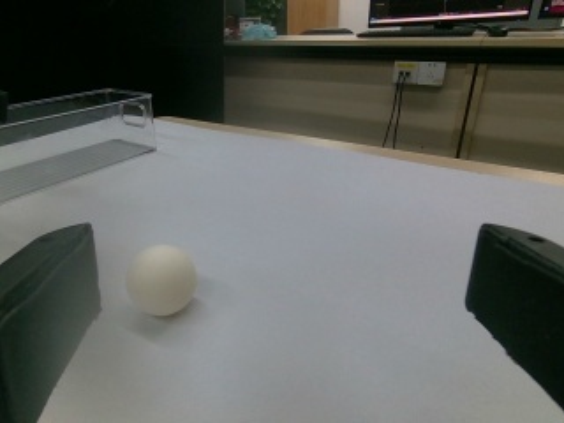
- Check if the surface at (198, 66) is closer to camera than the surface at (563, 201). (yes/no)
- No
- Check if the surface at (136, 34) is closer to camera than the surface at (408, 386). (yes/no)
- No
- Check if the surface at (321, 207) is closer to camera than the surface at (155, 274). (yes/no)
- No
- Less than 900 millimetres from the camera: is that where the surface at (519, 74) is? (yes/no)
- No
- Between the surface at (136, 34) and the surface at (321, 207), how far is it?
- Approximately 990 millimetres
